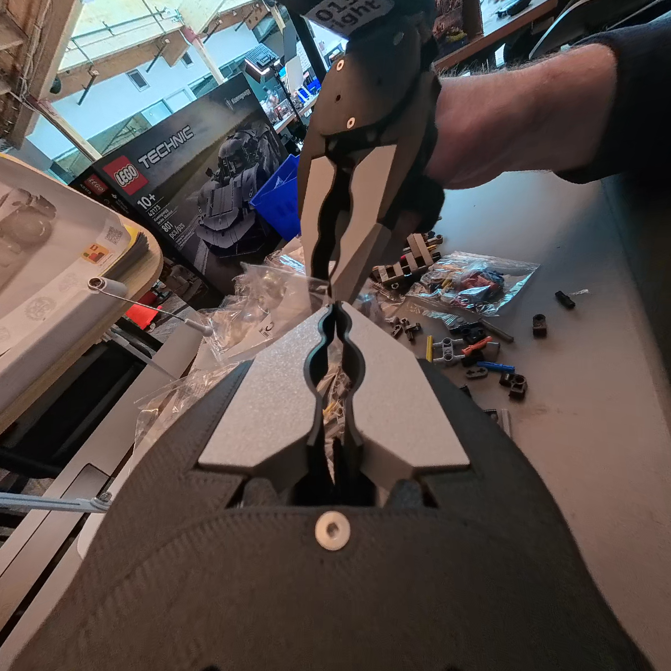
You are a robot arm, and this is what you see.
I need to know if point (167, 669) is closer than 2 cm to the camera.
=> nope
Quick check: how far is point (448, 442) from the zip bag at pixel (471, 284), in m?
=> ~0.229 m
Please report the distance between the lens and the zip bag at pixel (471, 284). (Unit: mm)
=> ~261 mm
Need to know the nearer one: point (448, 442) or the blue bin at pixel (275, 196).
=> point (448, 442)
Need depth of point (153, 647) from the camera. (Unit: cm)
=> ~3.8 cm
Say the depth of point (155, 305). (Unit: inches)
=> ~114.3 in
